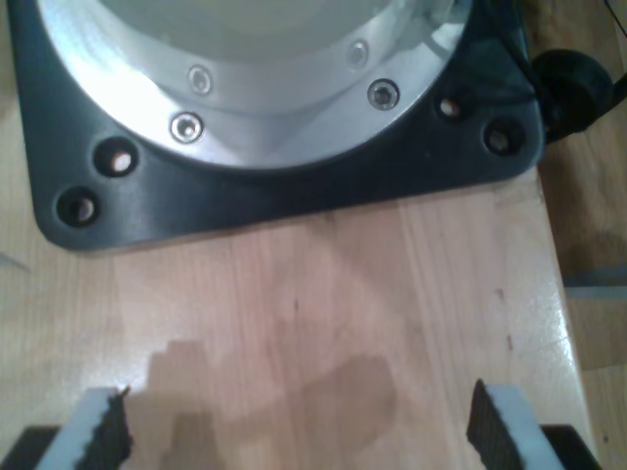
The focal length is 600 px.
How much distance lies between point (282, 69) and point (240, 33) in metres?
0.015

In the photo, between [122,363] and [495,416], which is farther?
[122,363]

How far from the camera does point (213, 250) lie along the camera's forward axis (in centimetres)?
17.5

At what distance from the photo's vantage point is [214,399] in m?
0.171

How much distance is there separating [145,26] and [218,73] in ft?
0.055

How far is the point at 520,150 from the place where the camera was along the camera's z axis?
0.176 m

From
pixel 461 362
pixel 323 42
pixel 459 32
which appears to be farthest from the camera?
pixel 461 362

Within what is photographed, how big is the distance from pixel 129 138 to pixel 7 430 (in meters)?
0.089

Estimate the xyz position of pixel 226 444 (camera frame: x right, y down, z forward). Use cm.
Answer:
(-2.5, 5.8, 17.1)

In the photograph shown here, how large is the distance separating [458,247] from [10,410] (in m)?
0.136

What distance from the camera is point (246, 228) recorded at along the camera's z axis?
176 mm

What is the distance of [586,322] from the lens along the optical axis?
2.968 feet

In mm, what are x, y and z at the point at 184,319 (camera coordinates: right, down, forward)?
(-38, 23, 173)

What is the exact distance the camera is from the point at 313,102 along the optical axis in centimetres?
12.8

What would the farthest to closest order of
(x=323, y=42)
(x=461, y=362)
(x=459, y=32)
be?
(x=461, y=362) → (x=459, y=32) → (x=323, y=42)

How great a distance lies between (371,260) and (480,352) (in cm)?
4.1

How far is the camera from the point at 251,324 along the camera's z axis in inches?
6.83

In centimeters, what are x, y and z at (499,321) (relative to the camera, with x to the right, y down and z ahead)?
(5.4, 2.4, 17.7)

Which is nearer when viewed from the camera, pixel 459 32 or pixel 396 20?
pixel 396 20

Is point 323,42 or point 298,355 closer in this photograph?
point 323,42

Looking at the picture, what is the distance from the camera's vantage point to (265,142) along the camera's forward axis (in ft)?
0.499

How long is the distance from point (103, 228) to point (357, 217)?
0.073 m

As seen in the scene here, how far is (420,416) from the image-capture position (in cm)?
17.4
